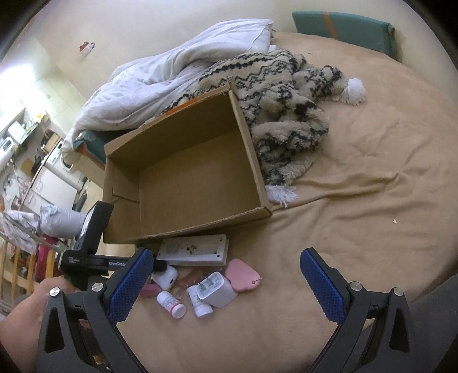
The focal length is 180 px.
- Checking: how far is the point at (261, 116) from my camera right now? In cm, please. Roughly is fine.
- It's roughly 31 centimeters from the lens.
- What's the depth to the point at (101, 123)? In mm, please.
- 479 millimeters, roughly.
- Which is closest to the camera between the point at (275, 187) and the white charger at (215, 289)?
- The white charger at (215, 289) sits closer.
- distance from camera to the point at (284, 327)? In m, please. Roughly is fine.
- 0.17 meters.
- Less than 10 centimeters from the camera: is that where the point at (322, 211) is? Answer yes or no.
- No.
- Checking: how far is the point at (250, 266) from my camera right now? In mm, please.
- Somewhere near 239 millimeters.
